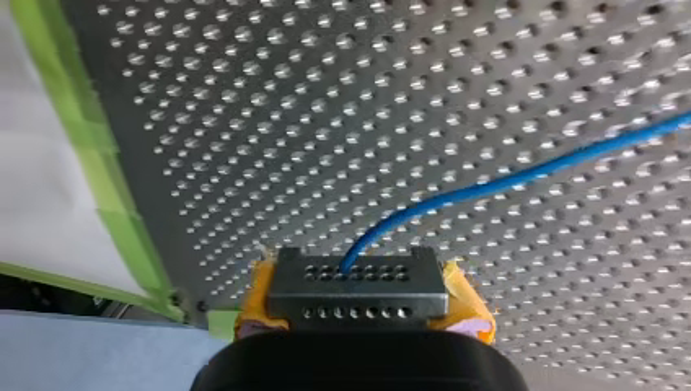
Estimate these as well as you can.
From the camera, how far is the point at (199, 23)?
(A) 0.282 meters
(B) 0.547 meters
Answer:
A
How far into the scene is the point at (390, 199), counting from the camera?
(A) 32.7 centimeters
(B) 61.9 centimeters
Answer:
A
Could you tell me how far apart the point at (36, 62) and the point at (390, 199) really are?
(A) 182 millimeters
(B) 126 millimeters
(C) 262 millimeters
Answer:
C
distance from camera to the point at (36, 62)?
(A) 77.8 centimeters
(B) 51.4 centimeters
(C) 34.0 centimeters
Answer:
C
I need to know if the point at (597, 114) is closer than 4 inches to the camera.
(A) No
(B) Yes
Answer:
A
